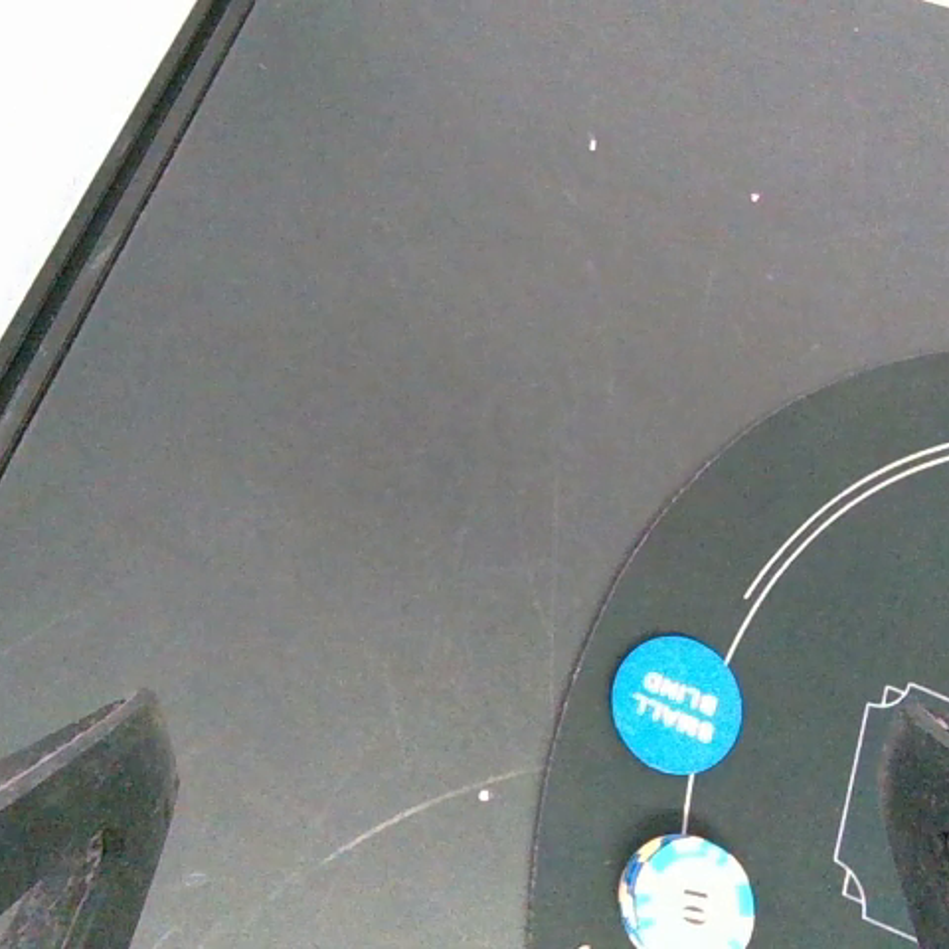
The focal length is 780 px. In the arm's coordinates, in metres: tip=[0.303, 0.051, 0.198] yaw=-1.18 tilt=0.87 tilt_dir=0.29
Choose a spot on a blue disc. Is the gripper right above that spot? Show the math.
Blue disc: pixel (673, 696)
Spot straight below the gripper: (464, 797)
Offset right in the picture ≈ 0.074 m
Offset up in the picture ≈ 0.035 m
Picture right, in the arm's axes = (cos(yaw), sin(yaw)) = (cos(-1.18), sin(-1.18)) = (0.381, -0.925)
Picture up, in the arm's axes = (-sin(yaw), cos(yaw)) = (0.925, 0.381)
Move = offset right × picture right + offset up × picture up = 0.074 × (0.381, -0.925) + 0.035 × (0.925, 0.381) = (0.061, -0.055) m
Goal = tip + move = (0.303, 0.051) + (0.061, -0.055) = (0.364, -0.004) m
Distance to move = √(0.061² + (-0.055)²) = 0.082 m
Lined up (within 0.02 m)? 0.082 ≥ 0.02, so no
